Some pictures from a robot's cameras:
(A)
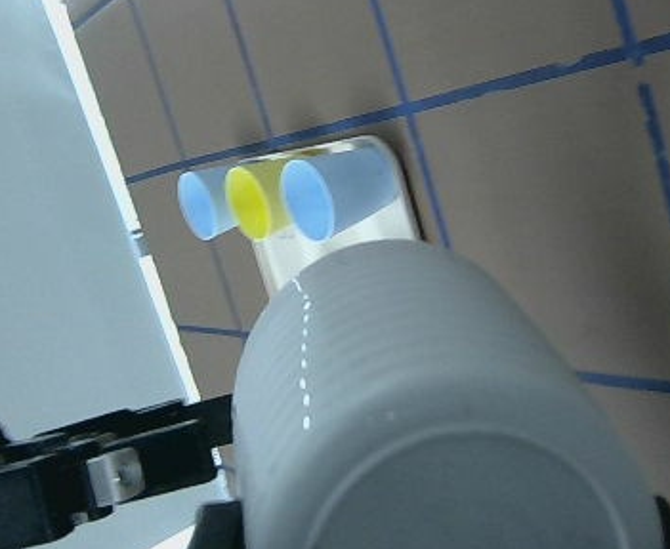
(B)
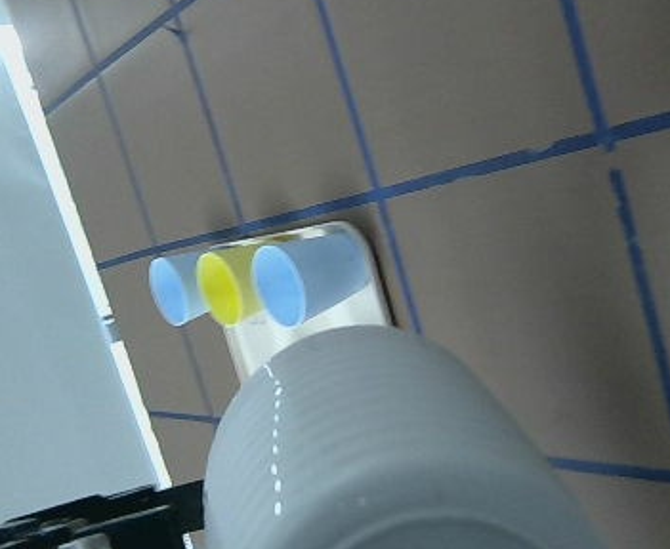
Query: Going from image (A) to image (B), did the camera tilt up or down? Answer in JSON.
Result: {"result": "up"}
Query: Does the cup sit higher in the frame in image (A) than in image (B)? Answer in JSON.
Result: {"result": "yes"}
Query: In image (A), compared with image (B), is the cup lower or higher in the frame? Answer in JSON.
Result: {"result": "higher"}
